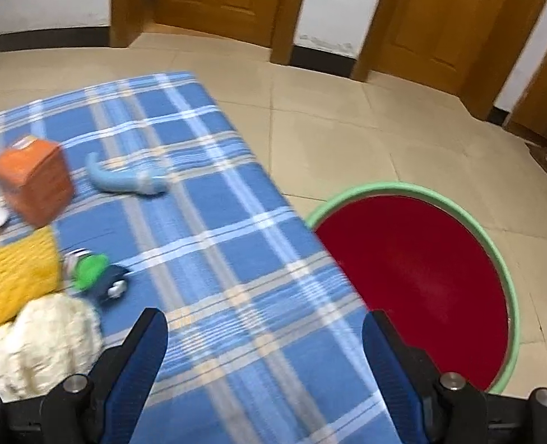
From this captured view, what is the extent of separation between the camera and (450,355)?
351mm

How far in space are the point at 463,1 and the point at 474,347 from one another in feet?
6.923

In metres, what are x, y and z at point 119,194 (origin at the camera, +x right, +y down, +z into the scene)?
(-0.120, -0.022, 0.251)

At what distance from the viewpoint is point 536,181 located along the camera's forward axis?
160.2 centimetres

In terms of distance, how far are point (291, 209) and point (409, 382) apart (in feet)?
0.674

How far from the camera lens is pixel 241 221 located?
0.838 feet

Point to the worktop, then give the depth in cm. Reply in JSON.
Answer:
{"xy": [217, 257], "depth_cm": 23.1}

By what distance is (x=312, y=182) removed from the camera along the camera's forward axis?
3.750 feet

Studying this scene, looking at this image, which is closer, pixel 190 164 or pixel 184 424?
pixel 184 424

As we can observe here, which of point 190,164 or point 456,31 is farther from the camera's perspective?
point 456,31

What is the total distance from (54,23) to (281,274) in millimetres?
2062

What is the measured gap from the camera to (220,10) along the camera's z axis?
5.625 feet

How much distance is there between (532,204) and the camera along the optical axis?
1428mm

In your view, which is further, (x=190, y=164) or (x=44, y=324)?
(x=190, y=164)

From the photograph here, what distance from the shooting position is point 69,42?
151.1cm

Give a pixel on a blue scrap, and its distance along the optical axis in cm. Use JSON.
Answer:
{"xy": [127, 179], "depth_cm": 24.2}

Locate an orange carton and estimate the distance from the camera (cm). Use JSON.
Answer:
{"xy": [33, 179], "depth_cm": 18.7}

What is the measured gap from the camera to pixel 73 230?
221 millimetres

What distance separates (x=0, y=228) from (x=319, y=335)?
0.249 metres

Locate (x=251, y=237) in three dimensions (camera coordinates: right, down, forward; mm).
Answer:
(-16, 11, 247)
